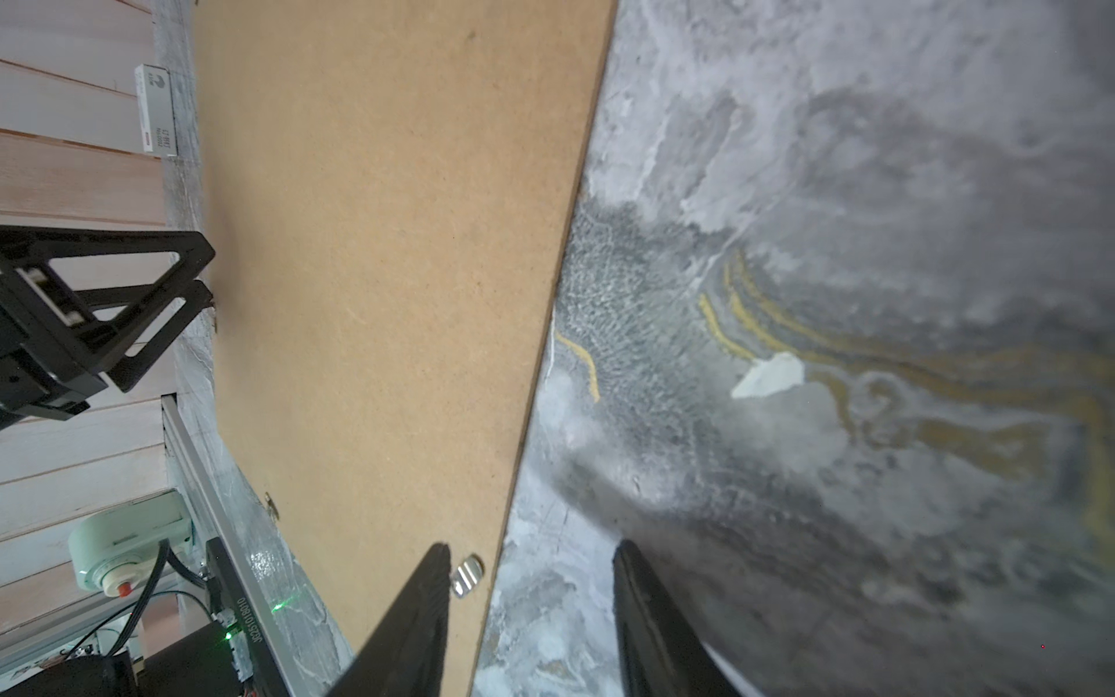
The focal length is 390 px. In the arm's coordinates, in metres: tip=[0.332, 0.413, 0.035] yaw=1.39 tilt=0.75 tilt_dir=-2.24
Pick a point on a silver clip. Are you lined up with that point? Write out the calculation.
Silver clip: pixel (467, 575)
Where the gripper would land if lowered vertically: (568, 528)
Gap right in the image ≈ -0.040 m
Gap up in the image ≈ -0.032 m
Image right, in the arm's axes = (cos(yaw), sin(yaw)) = (cos(1.39), sin(1.39)) = (0.180, 0.984)
Image up, in the arm's axes = (-sin(yaw), cos(yaw)) = (-0.984, 0.180)
Move = gap right × image right + gap up × image up = -0.040 × (0.180, 0.984) + (-0.032) × (-0.984, 0.180) = (0.024, -0.045) m
Goal = tip + move = (0.332, 0.413) + (0.024, -0.045) = (0.356, 0.368) m
Distance to move = √(0.024² + (-0.045)²) = 0.051 m
Lined up (within 0.02 m)? 0.051 ≥ 0.02, so no
